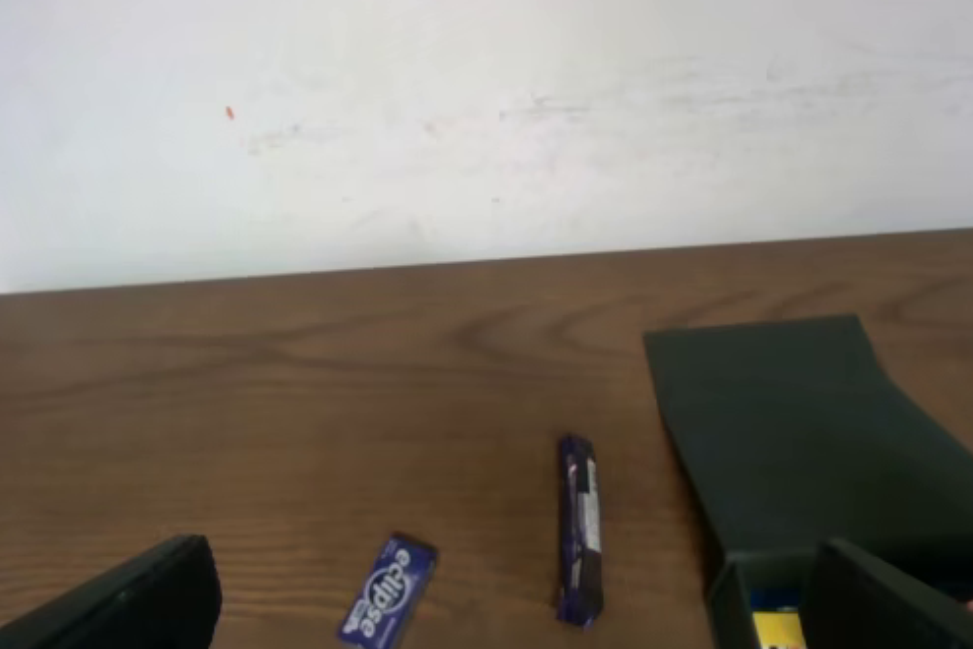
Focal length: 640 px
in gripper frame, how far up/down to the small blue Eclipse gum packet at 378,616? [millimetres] down: 283
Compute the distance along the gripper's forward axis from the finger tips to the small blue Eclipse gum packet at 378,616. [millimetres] 235
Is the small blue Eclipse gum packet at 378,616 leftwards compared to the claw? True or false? True.
